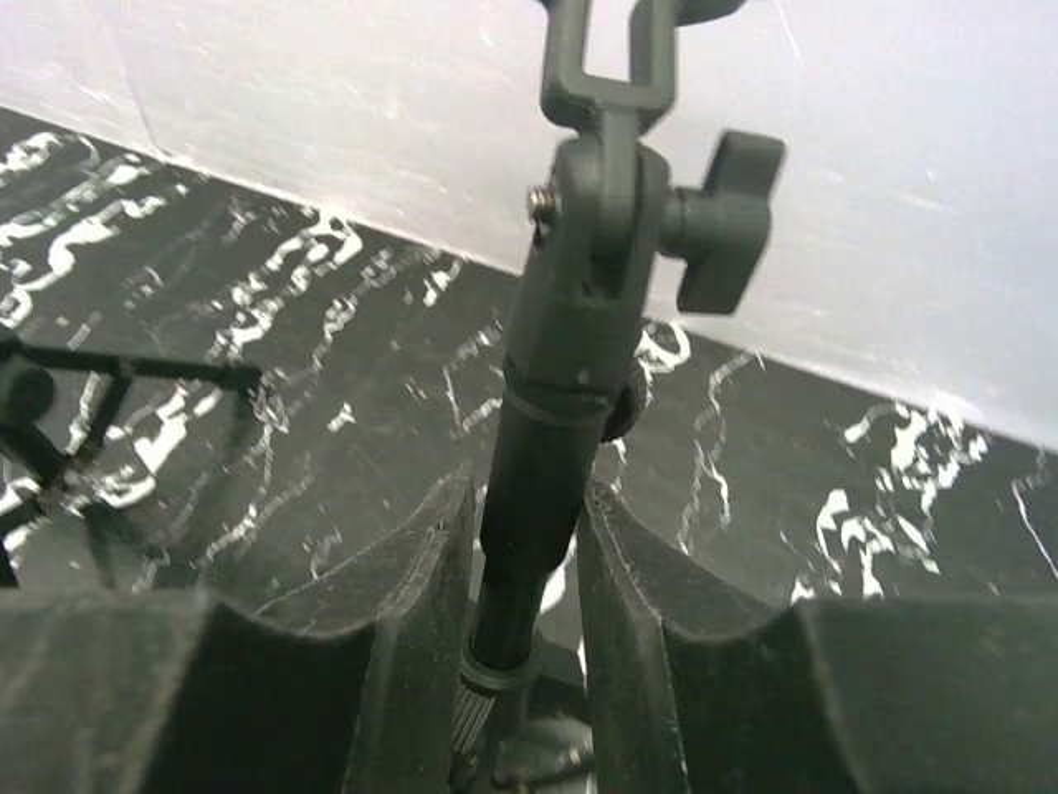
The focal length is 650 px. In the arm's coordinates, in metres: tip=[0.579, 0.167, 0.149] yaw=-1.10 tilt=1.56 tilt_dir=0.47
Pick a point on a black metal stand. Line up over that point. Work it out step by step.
Black metal stand: at (27, 384)
Where the gripper would land: (523, 489)
Gap right in the image ≈ -0.167 m
Gap up in the image ≈ 0.062 m
Image right, in the arm's axes = (cos(yaw), sin(yaw)) = (cos(-1.10), sin(-1.10)) = (0.454, -0.891)
Image up, in the arm's axes = (-sin(yaw), cos(yaw)) = (0.891, 0.454)
Move = gap right × image right + gap up × image up = -0.167 × (0.454, -0.891) + 0.062 × (0.891, 0.454) = (-0.021, 0.177) m
New position = tip + move = (0.579, 0.167) + (-0.021, 0.177) = (0.558, 0.344) m
Length of the move = √((-0.021)² + 0.177²) = 0.178 m
Already lined up (within 0.02 m)? 0.178 ≥ 0.02, so no
